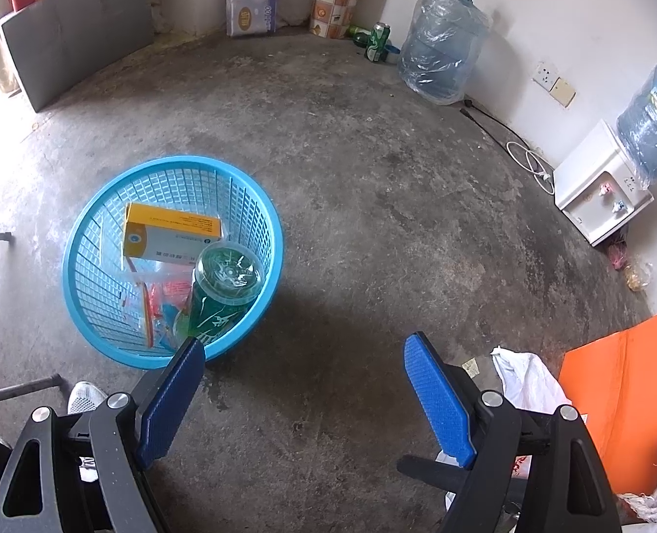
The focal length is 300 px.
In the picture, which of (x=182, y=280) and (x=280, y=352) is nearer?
(x=182, y=280)

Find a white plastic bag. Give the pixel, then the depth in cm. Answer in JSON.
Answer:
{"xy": [526, 379], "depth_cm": 44.2}

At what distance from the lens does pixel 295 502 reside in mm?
360

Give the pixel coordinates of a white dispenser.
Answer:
[599,183]

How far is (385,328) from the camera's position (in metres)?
0.52

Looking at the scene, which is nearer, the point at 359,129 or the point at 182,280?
the point at 182,280

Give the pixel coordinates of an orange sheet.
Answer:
[624, 393]

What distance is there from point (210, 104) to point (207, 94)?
5.2cm

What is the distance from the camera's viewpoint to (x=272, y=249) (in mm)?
296

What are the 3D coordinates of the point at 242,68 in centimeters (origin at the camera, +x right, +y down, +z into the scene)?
(-25.9, -62.3, 76.7)

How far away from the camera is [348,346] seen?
19.28 inches

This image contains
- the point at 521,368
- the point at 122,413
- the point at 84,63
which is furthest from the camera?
the point at 84,63

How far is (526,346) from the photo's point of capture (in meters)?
0.57

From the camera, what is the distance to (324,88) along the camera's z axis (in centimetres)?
79.1

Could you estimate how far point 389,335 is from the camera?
0.52 metres

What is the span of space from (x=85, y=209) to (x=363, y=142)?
63.4 centimetres

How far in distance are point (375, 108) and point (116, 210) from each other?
0.76 metres

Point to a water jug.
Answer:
(443, 46)

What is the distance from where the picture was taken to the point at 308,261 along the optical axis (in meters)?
0.54

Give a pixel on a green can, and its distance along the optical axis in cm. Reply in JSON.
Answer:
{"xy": [377, 38], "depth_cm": 85.3}

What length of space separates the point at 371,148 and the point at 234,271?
1.827ft

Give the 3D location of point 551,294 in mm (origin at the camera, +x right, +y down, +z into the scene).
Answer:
(619, 79, 660)
